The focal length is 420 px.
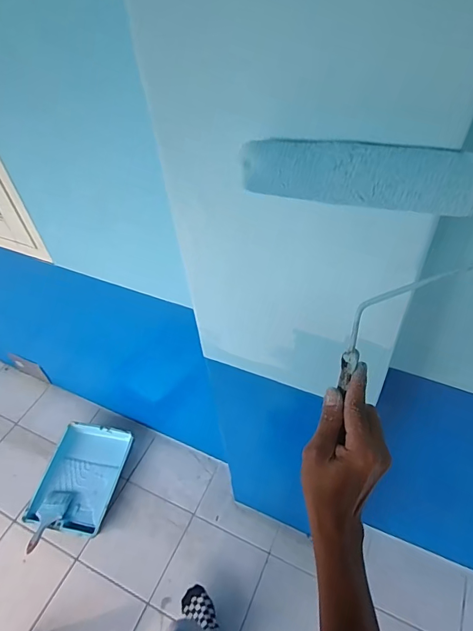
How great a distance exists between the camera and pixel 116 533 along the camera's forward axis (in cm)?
150.0

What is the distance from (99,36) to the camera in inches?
36.42

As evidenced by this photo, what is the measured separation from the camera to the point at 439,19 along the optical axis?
1.518 ft

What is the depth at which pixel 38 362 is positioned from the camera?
6.434 feet

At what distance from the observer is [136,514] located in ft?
5.078

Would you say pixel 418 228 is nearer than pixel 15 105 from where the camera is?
Yes

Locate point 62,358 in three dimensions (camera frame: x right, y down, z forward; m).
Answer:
(-0.827, 0.206, 1.974)

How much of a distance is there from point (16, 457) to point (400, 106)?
183.8 cm

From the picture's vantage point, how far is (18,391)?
1.931m

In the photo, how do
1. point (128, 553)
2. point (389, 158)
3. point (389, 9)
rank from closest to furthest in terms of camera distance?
point (389, 158) < point (389, 9) < point (128, 553)

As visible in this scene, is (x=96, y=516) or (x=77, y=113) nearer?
(x=77, y=113)

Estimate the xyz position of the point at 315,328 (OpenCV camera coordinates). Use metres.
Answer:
(0.128, 0.021, 0.675)

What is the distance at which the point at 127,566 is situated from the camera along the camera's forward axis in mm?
1434

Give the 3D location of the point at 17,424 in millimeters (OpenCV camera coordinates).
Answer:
(-962, 476, 1822)

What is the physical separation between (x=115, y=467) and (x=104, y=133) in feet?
3.879

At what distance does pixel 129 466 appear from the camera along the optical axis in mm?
1646

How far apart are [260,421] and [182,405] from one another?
363 millimetres

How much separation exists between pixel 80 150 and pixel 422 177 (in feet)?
2.987

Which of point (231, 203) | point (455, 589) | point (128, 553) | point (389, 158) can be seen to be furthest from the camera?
point (128, 553)

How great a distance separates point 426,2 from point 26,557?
1777 millimetres

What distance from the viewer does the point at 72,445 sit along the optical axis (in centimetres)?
165.0

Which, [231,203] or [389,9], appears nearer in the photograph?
[389,9]

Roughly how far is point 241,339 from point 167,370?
1.062 m
